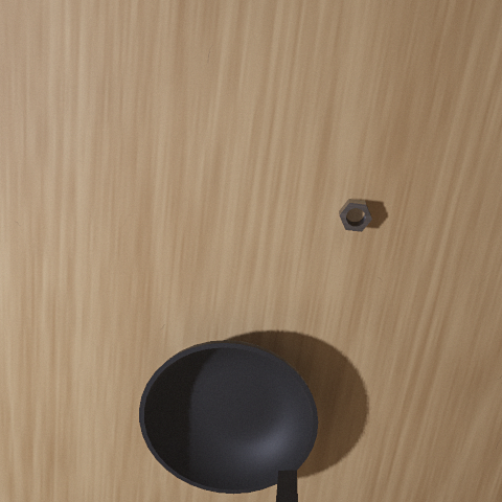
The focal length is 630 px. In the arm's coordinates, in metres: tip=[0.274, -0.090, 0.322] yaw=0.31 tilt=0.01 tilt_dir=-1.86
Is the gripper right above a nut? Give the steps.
Nut: at (359, 224)
Spot straight below the gripper: (372, 206)
Gap right in the picture: about -0.008 m
Gap up in the picture: about -0.008 m
Picture right, in the arm's axes = (cos(yaw), sin(yaw)) = (cos(0.31), sin(0.31)) = (0.952, 0.305)
Picture up, in the arm's axes = (-sin(yaw), cos(yaw)) = (-0.305, 0.952)
Move = gap right * picture right + gap up * picture up = -0.008 * (0.952, 0.305) + (-0.008) * (-0.305, 0.952) = (-0.005, -0.010) m
New position = tip + move = (0.274, -0.090) + (-0.005, -0.010) = (0.269, -0.100) m
Distance to move = sqrt((-0.005)^2 + (-0.010)^2) = 0.011 m
Lined up (within 0.02 m)? 0.011 < 0.02, so yes
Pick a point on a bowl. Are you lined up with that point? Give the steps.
Bowl: at (228, 416)
Spot straight below the gripper: (372, 206)
Gap right in the picture: about -0.090 m
Gap up in the picture: about -0.137 m
Picture right, in the arm's axes = (cos(yaw), sin(yaw)) = (cos(0.31), sin(0.31)) = (0.952, 0.305)
Picture up, in the arm's axes = (-sin(yaw), cos(yaw)) = (-0.305, 0.952)
Move = gap right * picture right + gap up * picture up = -0.090 * (0.952, 0.305) + (-0.137) * (-0.305, 0.952) = (-0.044, -0.158) m
New position = tip + move = (0.274, -0.090) + (-0.044, -0.158) = (0.230, -0.248) m
Distance to move = sqrt((-0.044)^2 + (-0.158)^2) = 0.164 m
Lined up (within 0.02 m)? 0.164 >= 0.02, so no
